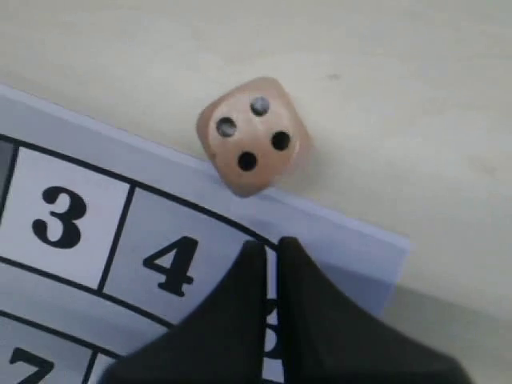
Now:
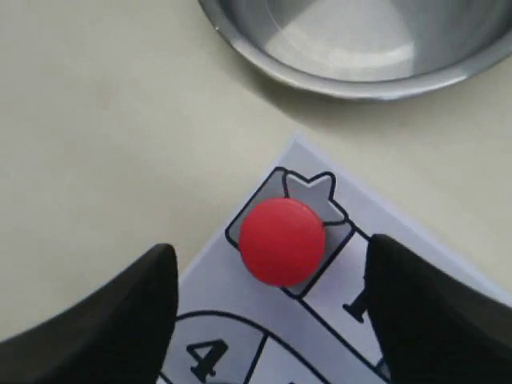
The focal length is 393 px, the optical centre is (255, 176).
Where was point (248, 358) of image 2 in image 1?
out of view
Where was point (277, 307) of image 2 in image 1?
out of view
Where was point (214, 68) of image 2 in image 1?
out of view
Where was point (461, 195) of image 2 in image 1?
out of view
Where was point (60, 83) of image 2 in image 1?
out of view
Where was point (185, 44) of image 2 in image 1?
out of view
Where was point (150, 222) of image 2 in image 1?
out of view
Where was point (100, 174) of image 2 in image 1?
out of view
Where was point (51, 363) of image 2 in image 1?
on the gripper
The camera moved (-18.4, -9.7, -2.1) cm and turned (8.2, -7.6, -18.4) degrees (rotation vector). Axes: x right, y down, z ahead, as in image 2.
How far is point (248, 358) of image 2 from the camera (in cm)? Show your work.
Same point in image 1: out of view, so can't triangulate
Depth ≈ 20.3 cm
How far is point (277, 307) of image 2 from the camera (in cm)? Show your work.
Same point in image 1: out of view, so can't triangulate
Depth ≈ 20.3 cm
